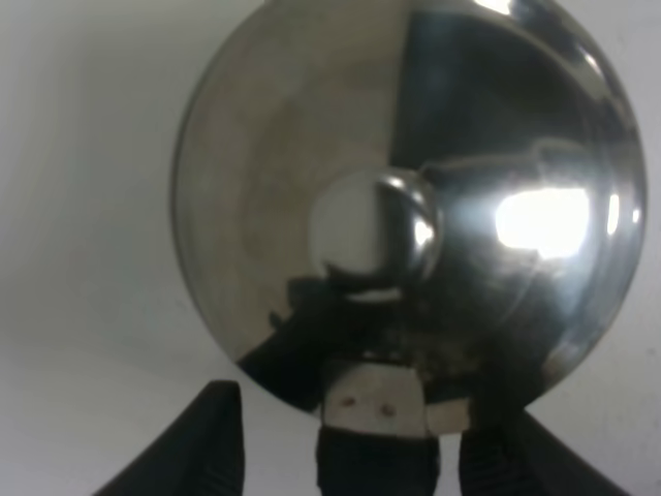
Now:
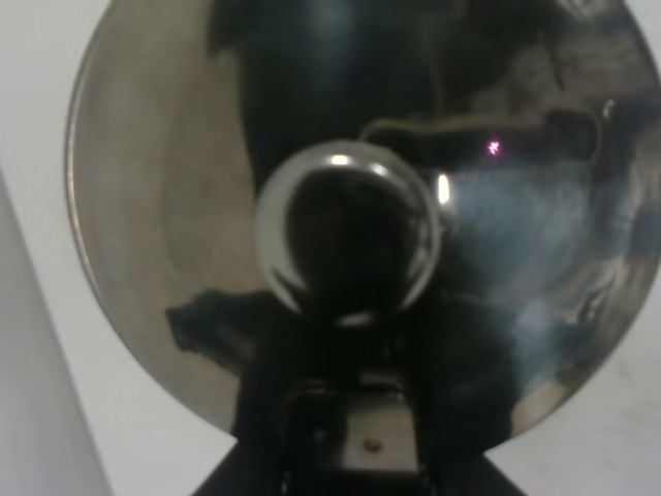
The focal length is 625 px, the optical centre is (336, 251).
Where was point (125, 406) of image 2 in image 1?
out of view
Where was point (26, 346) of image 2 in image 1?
out of view
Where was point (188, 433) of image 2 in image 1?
[79, 402]
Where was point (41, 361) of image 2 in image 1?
out of view
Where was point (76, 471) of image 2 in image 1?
out of view
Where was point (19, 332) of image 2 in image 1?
out of view
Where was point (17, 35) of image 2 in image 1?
out of view
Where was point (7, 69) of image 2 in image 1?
out of view
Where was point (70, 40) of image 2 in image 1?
out of view
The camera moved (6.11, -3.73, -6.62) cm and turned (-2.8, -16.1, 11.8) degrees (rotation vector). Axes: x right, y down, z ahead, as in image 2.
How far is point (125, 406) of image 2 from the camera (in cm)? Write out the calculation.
Same point in image 1: out of view, so can't triangulate
Depth by eye ~ 34.2 cm
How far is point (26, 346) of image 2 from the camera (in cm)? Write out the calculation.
Same point in image 1: out of view, so can't triangulate
Depth by eye ~ 37.1 cm
